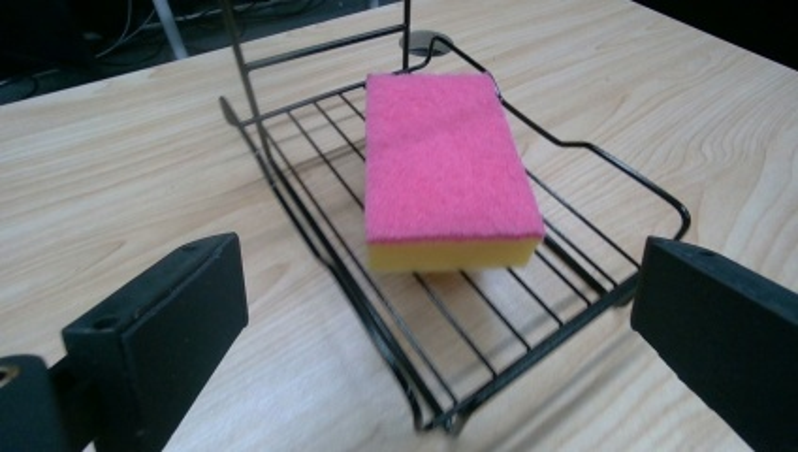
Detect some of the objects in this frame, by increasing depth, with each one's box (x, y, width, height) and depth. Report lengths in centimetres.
- pink and yellow sponge: [365, 73, 179, 198], 16.7 cm
- black wire rack: [220, 0, 469, 433], 19.3 cm

